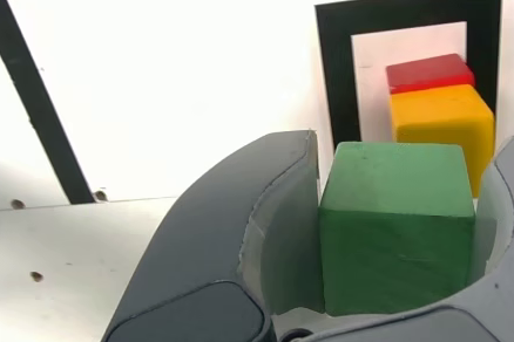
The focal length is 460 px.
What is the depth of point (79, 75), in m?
0.27
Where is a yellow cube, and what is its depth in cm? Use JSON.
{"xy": [448, 114], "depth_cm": 19.2}
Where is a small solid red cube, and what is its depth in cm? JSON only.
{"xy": [448, 69], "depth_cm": 23.0}
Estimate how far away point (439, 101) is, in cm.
20.5
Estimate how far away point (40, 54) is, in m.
0.27
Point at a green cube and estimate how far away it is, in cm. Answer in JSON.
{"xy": [406, 233], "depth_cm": 11.5}
